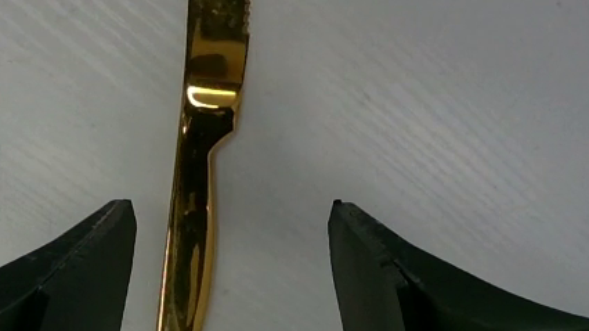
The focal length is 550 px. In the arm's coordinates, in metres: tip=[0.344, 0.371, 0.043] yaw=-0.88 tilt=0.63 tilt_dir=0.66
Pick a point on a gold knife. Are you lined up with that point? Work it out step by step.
Gold knife: at (208, 125)
Spot straight below the gripper: (228, 177)
Offset right in the image ≈ -0.006 m
Offset up in the image ≈ 0.018 m
Image right, in the arm's axes = (cos(yaw), sin(yaw)) = (cos(-0.88), sin(-0.88)) = (0.637, -0.771)
Image up, in the arm's axes = (-sin(yaw), cos(yaw)) = (0.771, 0.637)
Move = offset right × image right + offset up × image up = -0.006 × (0.637, -0.771) + 0.018 × (0.771, 0.637) = (0.010, 0.016) m
Target = tip + move = (0.344, 0.371) + (0.010, 0.016) = (0.354, 0.387) m
Distance to move = √(0.010² + 0.016²) = 0.019 m
Lined up (within 0.02 m)? 0.019 < 0.02, so yes
